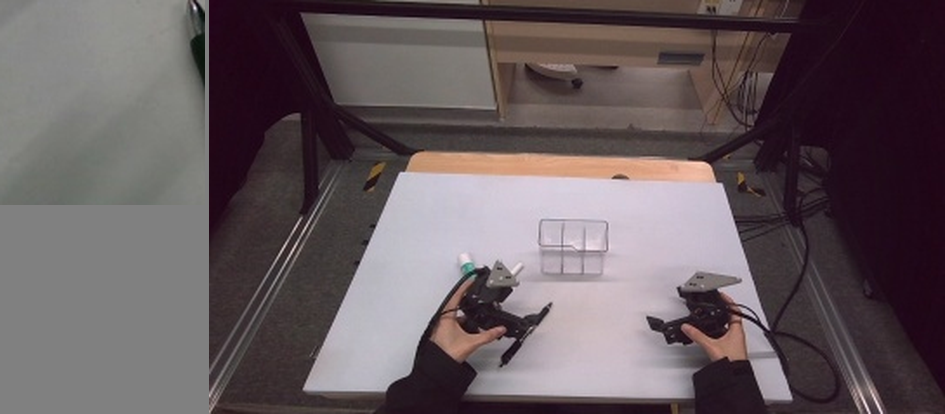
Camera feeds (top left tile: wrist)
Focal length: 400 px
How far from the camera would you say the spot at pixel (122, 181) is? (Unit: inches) About 5.2 in.
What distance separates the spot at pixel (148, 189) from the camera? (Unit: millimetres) About 132 mm.
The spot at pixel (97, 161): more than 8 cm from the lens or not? Yes.
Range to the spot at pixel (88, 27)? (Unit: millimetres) About 150 mm.
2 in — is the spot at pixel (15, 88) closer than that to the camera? No.
